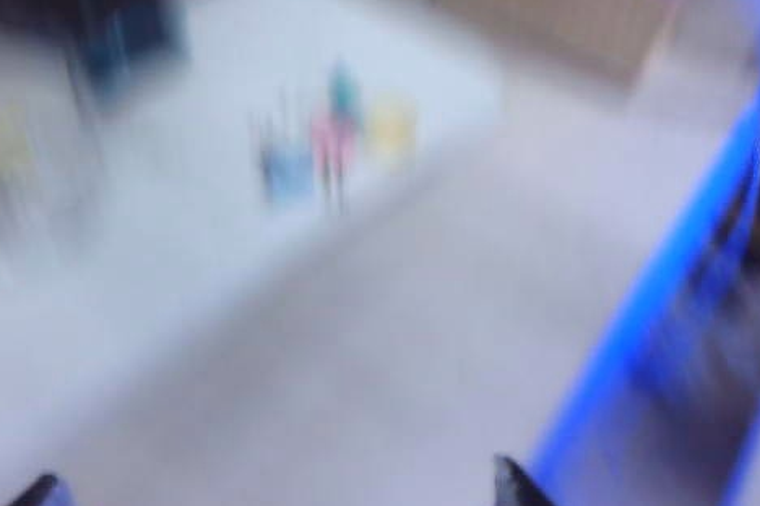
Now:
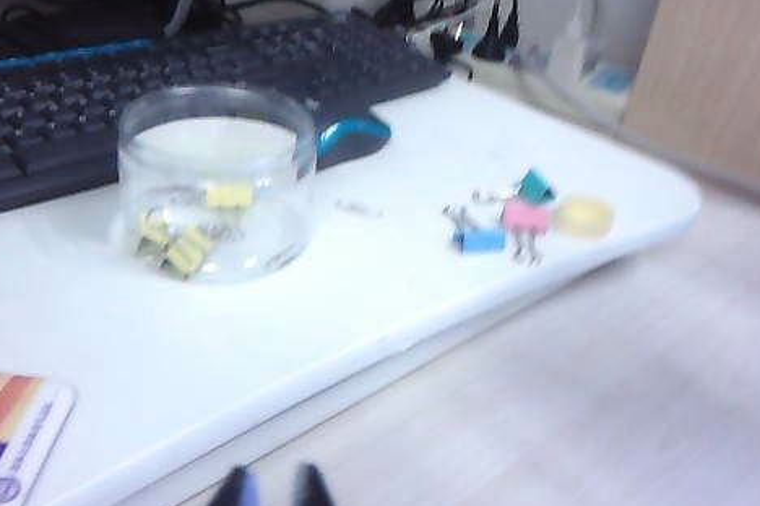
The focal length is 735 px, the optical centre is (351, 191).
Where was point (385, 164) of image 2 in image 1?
[187, 70]
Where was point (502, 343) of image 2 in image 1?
[319, 249]
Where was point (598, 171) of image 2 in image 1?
[407, 56]
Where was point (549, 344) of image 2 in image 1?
[363, 244]
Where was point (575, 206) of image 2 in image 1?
[382, 109]
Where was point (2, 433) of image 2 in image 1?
out of view
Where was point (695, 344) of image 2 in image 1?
[494, 224]
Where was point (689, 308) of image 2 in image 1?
[491, 186]
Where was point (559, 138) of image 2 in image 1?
[370, 17]
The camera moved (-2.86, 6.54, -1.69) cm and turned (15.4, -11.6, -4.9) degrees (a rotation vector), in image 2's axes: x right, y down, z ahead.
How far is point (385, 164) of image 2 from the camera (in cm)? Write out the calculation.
Same point in image 1: (187, 70)
Lens distortion: small
Corrected for the turn = (187, 70) rotated by (-15.4, 11.6, 4.9) degrees = (342, 263)
Disparity in y = 263 − 164 = 99 px
Pixels from centre = 263 − 191 = 72 px
Depth = (focal length × move down − pixels from centre × move ahead) / disparity = (735 × 6.54 − 72 × (-1.69)) / 99 = (4806.9 − (-121.68)) / 99 = 4928.58 / 99 = 49.8 cm
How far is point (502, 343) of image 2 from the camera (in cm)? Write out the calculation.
Same point in image 1: (319, 249)
Lens distortion: small
Corrected for the turn = (319, 249) rotated by (-15.4, 11.6, 4.9) degrees = (458, 463)
Disparity in y = 463 − 343 = 120 px
Pixels from centre = 463 − 191 = 272 px
Depth = (focal length × move down − pixels from centre × move ahead) / disparity = (735 × 6.54 − 272 × (-1.69)) / 120 = (4806.9 − (-459.68)) / 120 = 5266.58 / 120 = 43.9 cm
